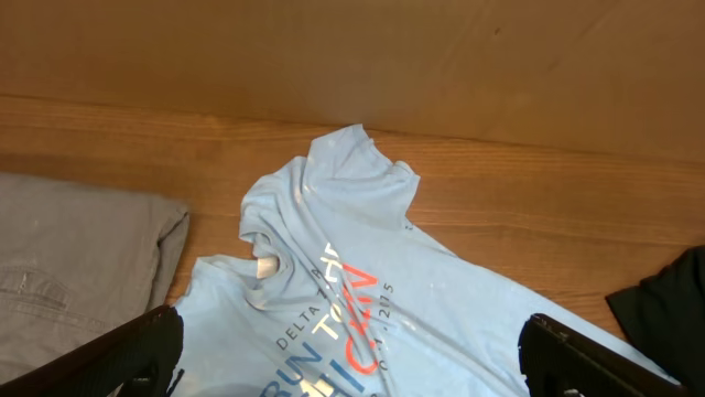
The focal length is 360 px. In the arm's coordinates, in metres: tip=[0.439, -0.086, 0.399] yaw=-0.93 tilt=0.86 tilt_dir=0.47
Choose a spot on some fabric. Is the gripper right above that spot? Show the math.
Fabric: at (378, 319)
Where the gripper would land: (292, 342)
Offset right in the image: about 0.116 m
Offset up in the image: about 0.031 m
Image right, in the arm's axes = (cos(yaw), sin(yaw)) = (cos(-0.93), sin(-0.93)) = (0.598, -0.802)
Image up, in the arm's axes = (-sin(yaw), cos(yaw)) = (0.802, 0.598)
Move = offset right * image right + offset up * image up = 0.116 * (0.598, -0.802) + 0.031 * (0.802, 0.598) = (0.094, -0.074) m
Target = tip + move = (0.439, -0.086) + (0.094, -0.074) = (0.533, -0.160) m
Length of the move = sqrt(0.094^2 + (-0.074)^2) = 0.120 m
Lined up (within 0.02 m)? 0.120 >= 0.02, so no
